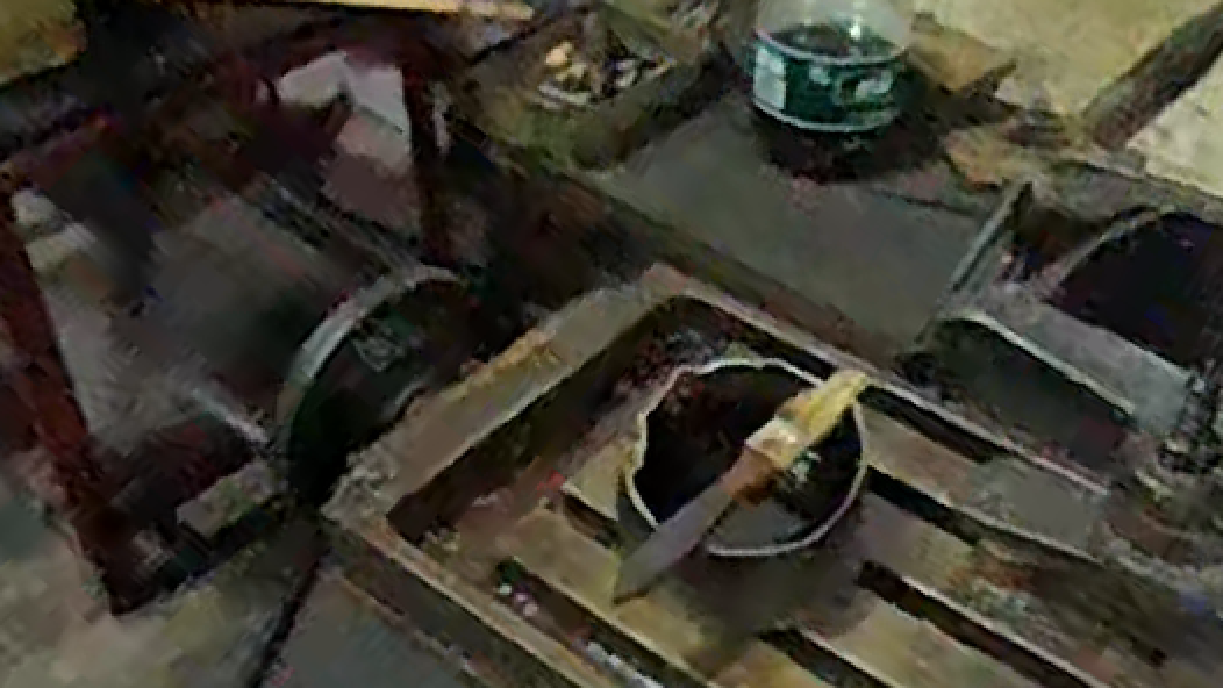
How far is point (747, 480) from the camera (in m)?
0.57
